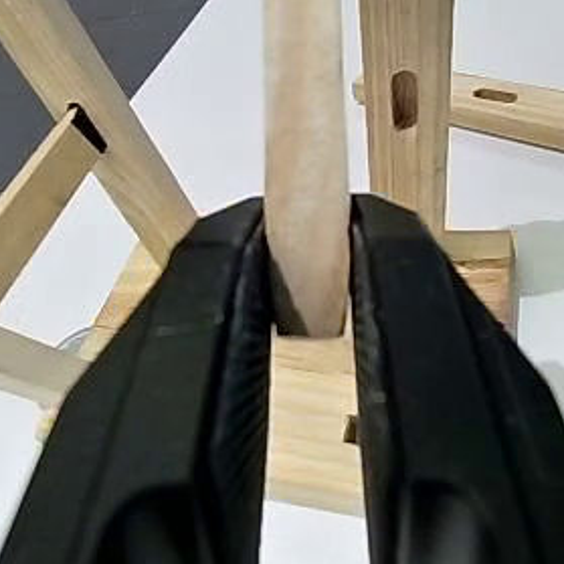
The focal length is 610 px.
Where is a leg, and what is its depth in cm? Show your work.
Location: (399, 25)
Edge pixels: (362, 26), (451, 26)
Size in pixels = 451 - 362 = 89 px
Real size ~ 3.2 cm
Depth = focal length * real size / size in pixels = 610 * 3.2 / 89 = 21.9 cm
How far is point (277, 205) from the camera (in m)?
0.089
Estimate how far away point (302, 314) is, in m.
0.086
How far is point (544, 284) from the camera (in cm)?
32.8
